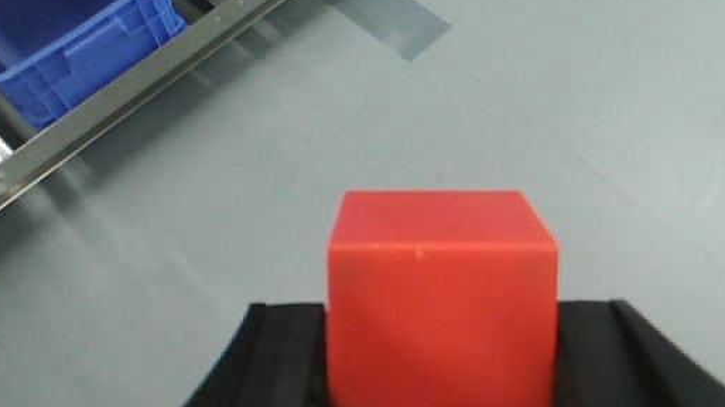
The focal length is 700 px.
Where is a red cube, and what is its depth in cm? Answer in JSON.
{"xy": [443, 321], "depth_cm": 11.5}
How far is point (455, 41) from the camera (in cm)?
151.5
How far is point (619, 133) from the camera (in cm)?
133.7
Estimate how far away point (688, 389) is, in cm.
9.5
